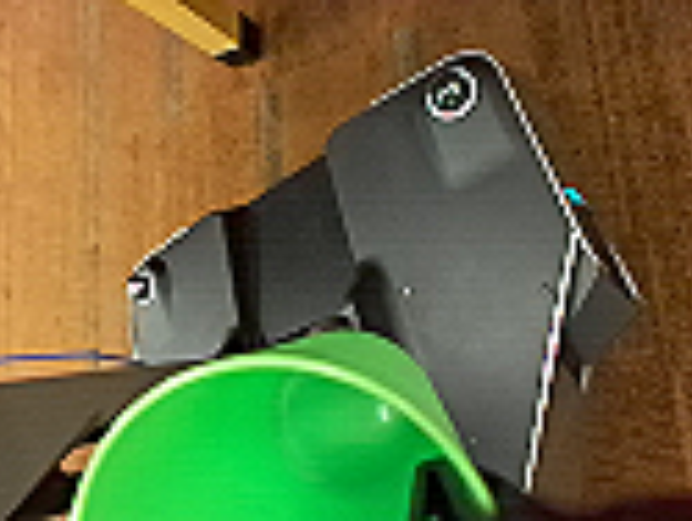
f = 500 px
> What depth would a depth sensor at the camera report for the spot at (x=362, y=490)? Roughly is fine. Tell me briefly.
About 7 inches.
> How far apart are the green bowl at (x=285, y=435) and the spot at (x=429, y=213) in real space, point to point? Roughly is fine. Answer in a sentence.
That's roughly 14 inches.
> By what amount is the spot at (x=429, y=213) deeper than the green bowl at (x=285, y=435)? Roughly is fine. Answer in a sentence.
The gap is 13 inches.
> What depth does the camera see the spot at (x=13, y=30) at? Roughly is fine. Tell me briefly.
66 inches.
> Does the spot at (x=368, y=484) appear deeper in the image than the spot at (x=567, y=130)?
no
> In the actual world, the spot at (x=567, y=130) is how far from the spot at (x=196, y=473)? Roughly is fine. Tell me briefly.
Around 28 inches, point to point.
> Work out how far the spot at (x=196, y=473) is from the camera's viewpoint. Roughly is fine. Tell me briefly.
Estimated at 6 inches.
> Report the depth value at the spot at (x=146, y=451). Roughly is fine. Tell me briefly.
About 6 inches from the camera.
